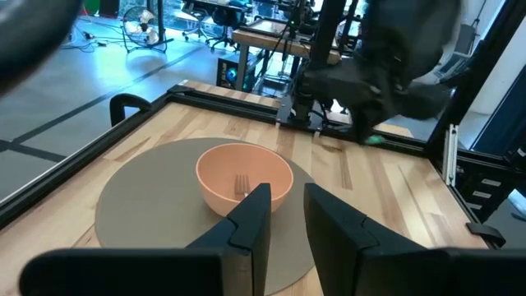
For the fingers to line up with the fork, the hand should shift 5 centimetres to the left.
